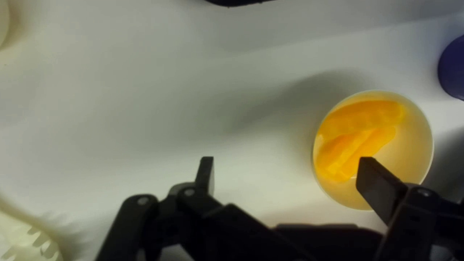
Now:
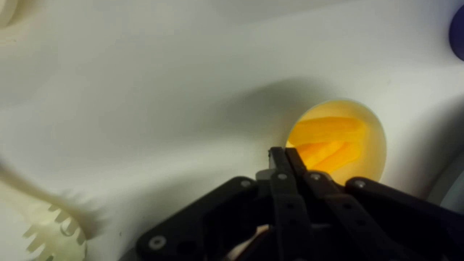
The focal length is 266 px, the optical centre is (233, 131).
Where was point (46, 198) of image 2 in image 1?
[27, 219]
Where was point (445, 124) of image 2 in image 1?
[434, 160]
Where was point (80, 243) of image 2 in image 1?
out of view
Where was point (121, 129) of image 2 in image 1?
[105, 154]
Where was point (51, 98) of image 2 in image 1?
[37, 121]
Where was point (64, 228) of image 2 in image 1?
[43, 250]
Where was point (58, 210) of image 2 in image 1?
[38, 233]
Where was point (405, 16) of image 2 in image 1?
[393, 52]
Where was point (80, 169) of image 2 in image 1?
[63, 192]
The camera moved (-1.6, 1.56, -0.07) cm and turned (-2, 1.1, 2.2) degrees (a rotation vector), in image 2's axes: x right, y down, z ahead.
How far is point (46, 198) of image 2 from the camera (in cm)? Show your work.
In image 1: (27, 219)
Lens distortion: small
Corrected for the turn = (27, 219) rotated by (2, -1.1, -2.2) degrees = (25, 218)
Parallax in x = 25 - 46 = -21 px
Pixels from centre = 25 - 233 = -208 px
Depth = (focal length × move right - pixels from centre × move ahead) / parallax = (266 × (-1.6) - (-208) × (-0.07)) / (-21) = (-425.6 - 14.56) / (-21) = -440.16 / (-21) = 21.0 cm
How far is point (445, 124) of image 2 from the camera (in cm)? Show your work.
In image 1: (434, 160)
Lens distortion: small
Corrected for the turn = (434, 160) rotated by (2, -1.1, -2.2) degrees = (426, 143)
Parallax in x = 426 - 445 = -19 px
Pixels from centre = 426 - 233 = 193 px
Depth = (focal length × move right - pixels from centre × move ahead) / parallax = (266 × (-1.6) - 193 × (-0.07)) / (-19) = (-425.6 - (-13.51)) / (-19) = -412.09 / (-19) = 21.7 cm
